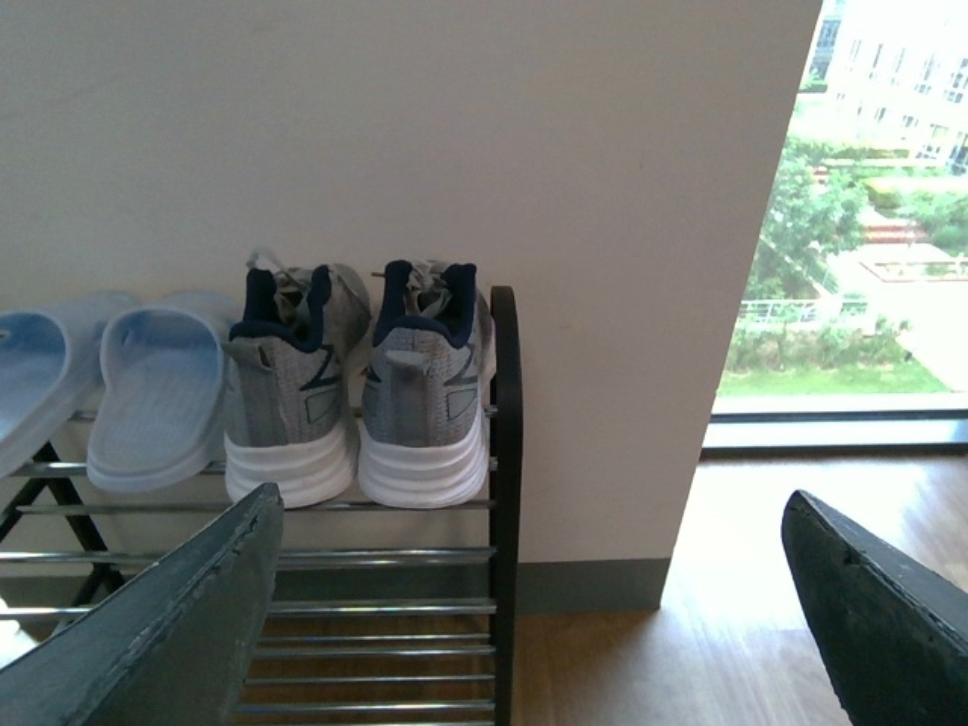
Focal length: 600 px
Operator: Which way is the shelved sneaker at (431,356) from the fingertips, left or right, and how far (centimeters)? A rough figure will do. Just the number. Count right as positive.
Robot: -4
Operator: The pale blue rubber slide at (32,412), relative to the gripper: left side or right side?
Robot: left
Operator: how far forward must the claw go to be level with the pale blue rubber slide at (32,412)
(in centimeters) A rough figure will do. Just the number.
Robot: 24
Operator: How far in the gripper's pointing direction does the shelved sneaker at (431,356) lie beyond the fingertips (centimeters)? A rough figure will do. Just the number.
Robot: 22
